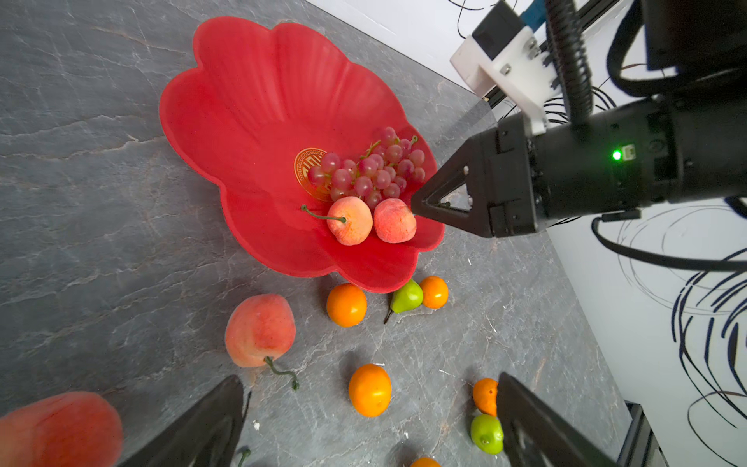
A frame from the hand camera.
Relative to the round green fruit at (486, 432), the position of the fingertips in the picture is higher.
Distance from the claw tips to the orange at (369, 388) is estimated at 10.9 cm.
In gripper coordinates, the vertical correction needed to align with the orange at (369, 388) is 8.9 cm down.
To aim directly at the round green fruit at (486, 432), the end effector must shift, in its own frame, down.
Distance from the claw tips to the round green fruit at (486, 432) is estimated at 22.1 cm.
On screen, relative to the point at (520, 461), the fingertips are higher.
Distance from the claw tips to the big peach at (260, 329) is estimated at 8.6 cm.
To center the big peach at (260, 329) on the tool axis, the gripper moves 6.3 cm left and 2.5 cm down.
